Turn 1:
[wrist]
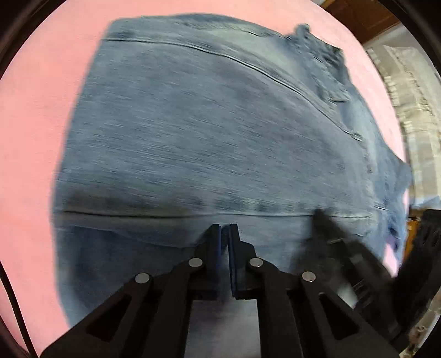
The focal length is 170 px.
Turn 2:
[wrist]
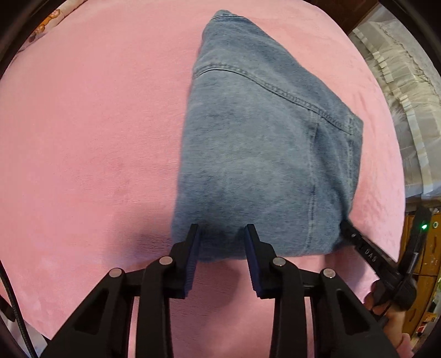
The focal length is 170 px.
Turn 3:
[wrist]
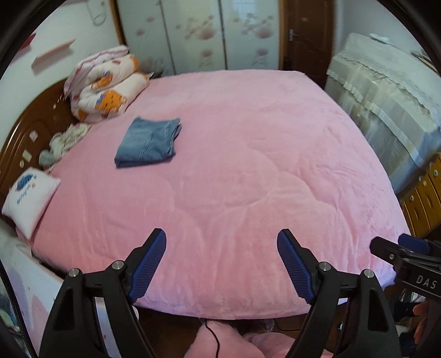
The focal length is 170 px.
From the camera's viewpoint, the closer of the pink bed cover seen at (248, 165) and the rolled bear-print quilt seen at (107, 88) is the pink bed cover.
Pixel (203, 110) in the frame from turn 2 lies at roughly 13.3 centimeters from the camera.
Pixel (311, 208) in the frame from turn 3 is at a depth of 33.1 centimeters.
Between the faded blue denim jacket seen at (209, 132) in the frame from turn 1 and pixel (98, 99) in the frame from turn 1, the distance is 10.2 centimeters.
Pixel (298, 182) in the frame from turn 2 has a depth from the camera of 14.8 centimeters.
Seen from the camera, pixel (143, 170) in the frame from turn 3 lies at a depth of 46.5 centimeters.
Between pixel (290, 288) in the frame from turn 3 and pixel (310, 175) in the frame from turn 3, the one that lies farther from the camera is pixel (310, 175) in the frame from turn 3.
